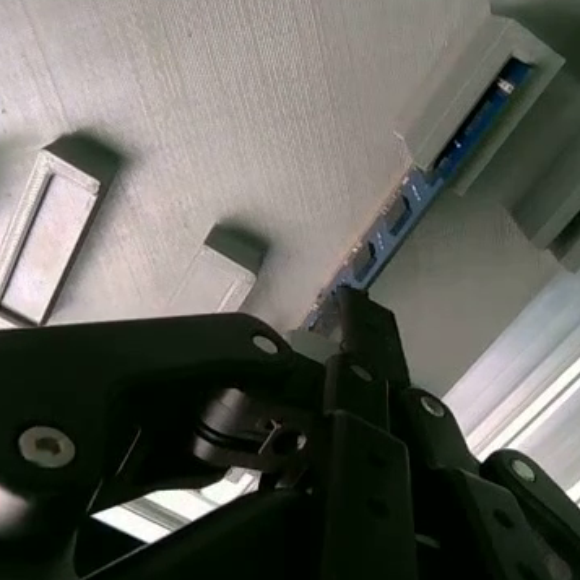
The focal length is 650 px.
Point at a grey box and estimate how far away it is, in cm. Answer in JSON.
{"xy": [73, 171], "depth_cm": 16.5}
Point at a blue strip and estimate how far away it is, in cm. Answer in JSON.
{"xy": [419, 187], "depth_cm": 15.7}
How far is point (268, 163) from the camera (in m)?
0.173
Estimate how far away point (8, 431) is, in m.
0.074
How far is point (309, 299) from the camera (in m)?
0.194
